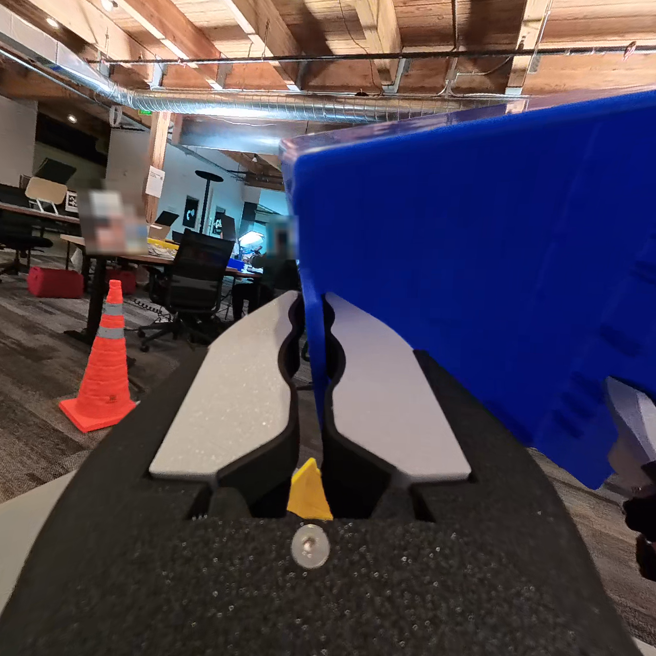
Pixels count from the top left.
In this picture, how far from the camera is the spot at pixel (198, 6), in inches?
Close to 137.1 in.
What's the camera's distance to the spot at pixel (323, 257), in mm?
Somewhere near 185 mm.
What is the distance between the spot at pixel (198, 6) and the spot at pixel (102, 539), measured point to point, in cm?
About 517.5 cm, straight-line.
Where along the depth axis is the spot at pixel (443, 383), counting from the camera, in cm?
Maybe 8.5 cm.
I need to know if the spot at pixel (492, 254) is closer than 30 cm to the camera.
Yep
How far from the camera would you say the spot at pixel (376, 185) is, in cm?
It's 17.3 cm away.
